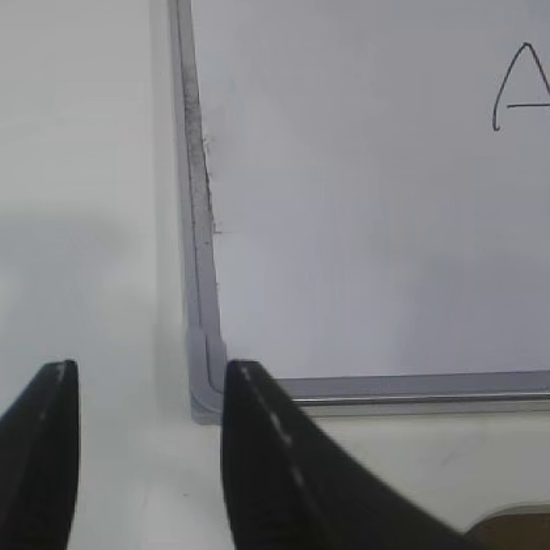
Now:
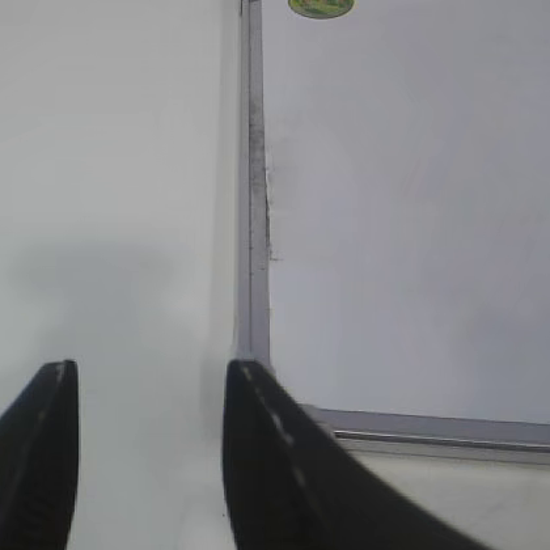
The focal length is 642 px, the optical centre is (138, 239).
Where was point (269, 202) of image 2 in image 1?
[208, 174]
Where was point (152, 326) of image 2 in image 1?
[101, 312]
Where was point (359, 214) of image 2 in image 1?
[298, 179]
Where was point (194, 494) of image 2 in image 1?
[155, 478]
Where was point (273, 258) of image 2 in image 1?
[216, 231]
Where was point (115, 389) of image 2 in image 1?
hidden
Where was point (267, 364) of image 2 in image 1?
[218, 339]
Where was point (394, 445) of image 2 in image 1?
[346, 408]
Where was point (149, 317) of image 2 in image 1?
[97, 302]
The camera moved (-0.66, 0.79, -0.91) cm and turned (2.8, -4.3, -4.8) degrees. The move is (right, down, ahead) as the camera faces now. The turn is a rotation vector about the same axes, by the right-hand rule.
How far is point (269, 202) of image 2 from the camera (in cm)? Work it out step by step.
Match in image 1: (208, 174)
Lens distortion: small
With the camera's turn undone = (208, 174) rotated by (-2.8, 4.3, 4.8) degrees = (261, 213)
Parallax in y = 213 - 202 = 11 px
Pixels from centre = 213 - 239 = -26 px
Depth = (focal length · move down - pixels from centre · move ahead) / parallax = (642 · 0.79 - (-26) · (-0.91)) / 11 = (507.18 - 23.66) / 11 = 483.52 / 11 = 44.0 cm
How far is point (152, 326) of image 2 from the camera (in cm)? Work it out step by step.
Match in image 1: (101, 312)
Lens distortion: small
With the camera's turn undone = (101, 312) rotated by (-2.8, 4.3, 4.8) degrees = (142, 342)
Parallax in y = 342 - 326 = 16 px
Pixels from centre = 342 - 239 = 103 px
Depth = (focal length · move down - pixels from centre · move ahead) / parallax = (642 · 0.79 - 103 · (-0.91)) / 16 = (507.18 - (-93.73)) / 16 = 600.91 / 16 = 37.6 cm
